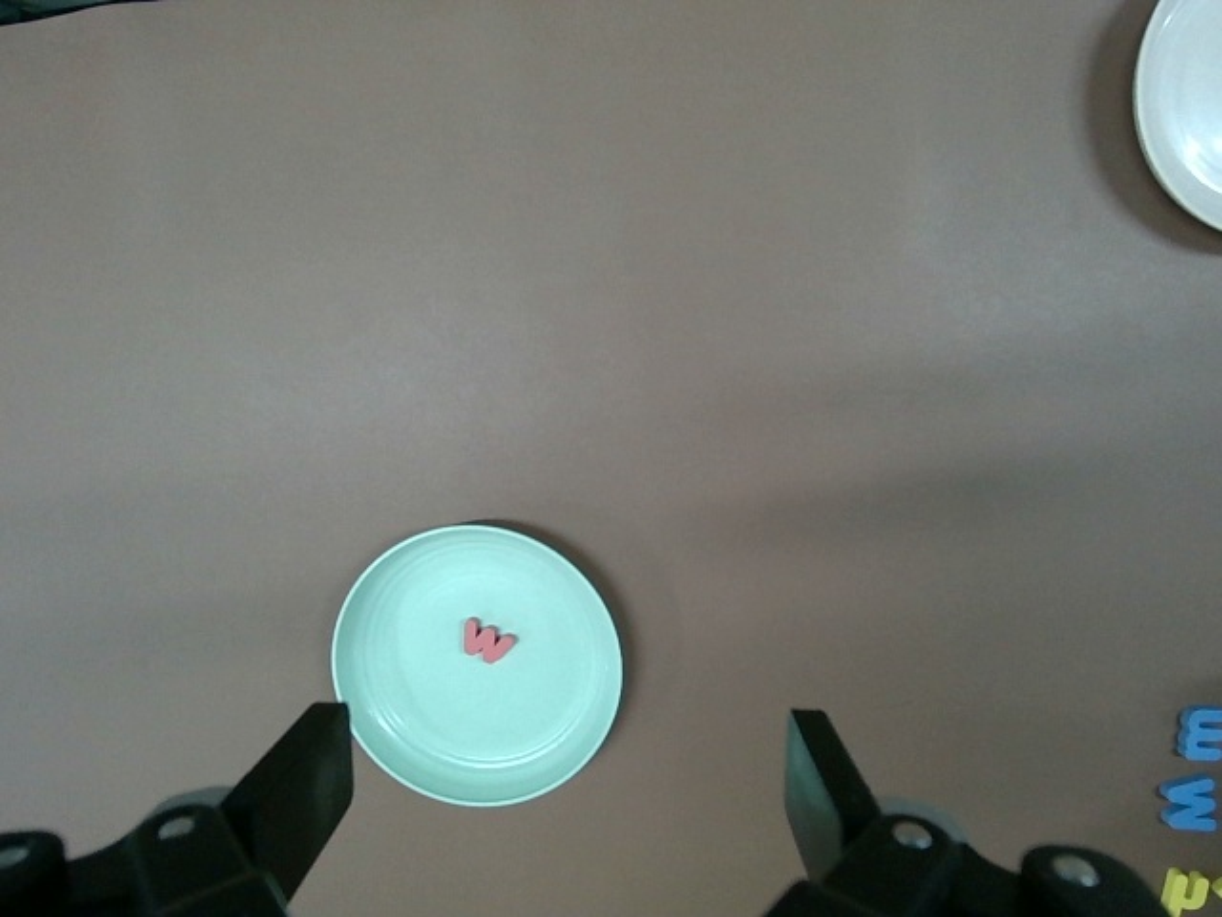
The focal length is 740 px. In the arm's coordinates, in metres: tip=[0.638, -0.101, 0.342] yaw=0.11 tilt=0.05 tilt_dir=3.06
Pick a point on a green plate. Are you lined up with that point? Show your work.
Green plate: pixel (478, 667)
Where the gripper would land: (627, 517)
Error right in the picture ≈ -0.107 m
Error up in the picture ≈ -0.107 m
Picture right, in the arm's axes = (cos(yaw), sin(yaw)) = (cos(0.11), sin(0.11)) = (0.994, 0.110)
Picture up, in the arm's axes = (-sin(yaw), cos(yaw)) = (-0.110, 0.994)
Move = error right * picture right + error up * picture up = -0.107 * (0.994, 0.110) + (-0.107) * (-0.110, 0.994) = (-0.095, -0.118) m
Goal = tip + move = (0.638, -0.101) + (-0.095, -0.118) = (0.543, -0.219) m
Length of the move = sqrt((-0.095)^2 + (-0.118)^2) = 0.151 m
Lined up (within 0.02 m)? 0.151 >= 0.02, so no
